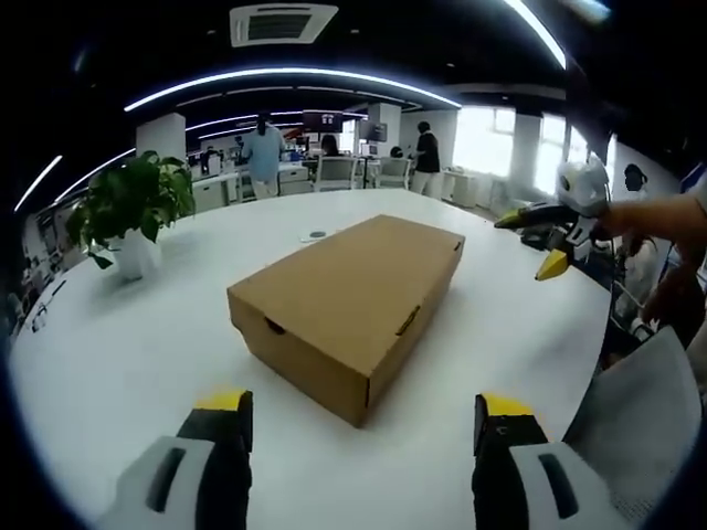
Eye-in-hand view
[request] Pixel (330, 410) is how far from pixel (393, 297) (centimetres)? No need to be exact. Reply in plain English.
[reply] The distance from pixel (393, 297) to pixel (330, 410) is 12 cm.
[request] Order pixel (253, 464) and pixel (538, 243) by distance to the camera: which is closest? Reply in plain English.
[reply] Checking pixel (253, 464) against pixel (538, 243), the one with less depth is pixel (253, 464).
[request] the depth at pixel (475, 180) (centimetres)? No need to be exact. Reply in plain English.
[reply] Pixel (475, 180) has a depth from the camera of 400 cm.
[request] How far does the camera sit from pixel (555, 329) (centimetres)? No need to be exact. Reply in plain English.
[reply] Pixel (555, 329) sits 29 cm from the camera.
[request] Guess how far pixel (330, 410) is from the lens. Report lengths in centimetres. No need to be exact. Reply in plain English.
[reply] Pixel (330, 410) appears at a camera distance of 19 cm.
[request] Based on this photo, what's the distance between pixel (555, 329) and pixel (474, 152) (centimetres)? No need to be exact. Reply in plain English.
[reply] Going straight from pixel (555, 329) to pixel (474, 152) covers 508 cm.
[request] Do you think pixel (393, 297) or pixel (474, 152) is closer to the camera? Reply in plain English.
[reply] The nearer to the camera, of pixel (393, 297) and pixel (474, 152), is pixel (393, 297).
